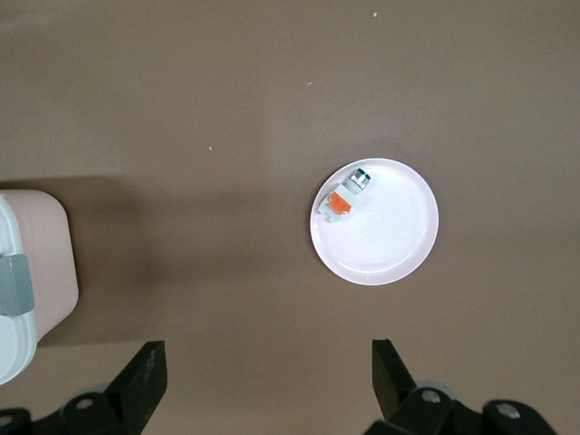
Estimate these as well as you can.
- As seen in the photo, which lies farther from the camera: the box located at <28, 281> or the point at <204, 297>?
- the point at <204, 297>
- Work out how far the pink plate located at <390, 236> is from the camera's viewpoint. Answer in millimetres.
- approximately 521 millimetres
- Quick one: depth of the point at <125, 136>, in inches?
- approximately 19.7 inches
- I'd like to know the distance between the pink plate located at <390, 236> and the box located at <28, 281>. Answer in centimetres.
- approximately 45.8 centimetres
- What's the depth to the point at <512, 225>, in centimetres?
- approximately 52.2 centimetres
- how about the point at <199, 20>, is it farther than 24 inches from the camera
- no
